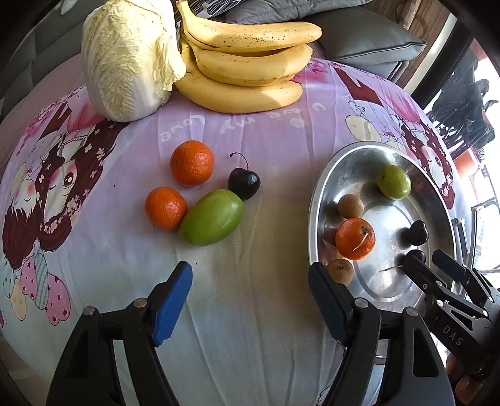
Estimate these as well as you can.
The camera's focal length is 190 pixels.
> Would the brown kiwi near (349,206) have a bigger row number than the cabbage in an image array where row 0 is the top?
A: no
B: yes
B
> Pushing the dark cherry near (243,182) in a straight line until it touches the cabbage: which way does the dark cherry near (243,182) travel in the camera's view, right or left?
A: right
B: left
B
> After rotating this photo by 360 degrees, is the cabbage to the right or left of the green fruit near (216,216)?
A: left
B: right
A
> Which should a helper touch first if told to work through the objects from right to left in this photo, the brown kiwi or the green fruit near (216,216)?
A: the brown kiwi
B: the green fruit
A
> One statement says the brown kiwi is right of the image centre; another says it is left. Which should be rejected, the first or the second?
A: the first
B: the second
B
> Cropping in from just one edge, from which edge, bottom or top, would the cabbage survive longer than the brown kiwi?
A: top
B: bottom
B
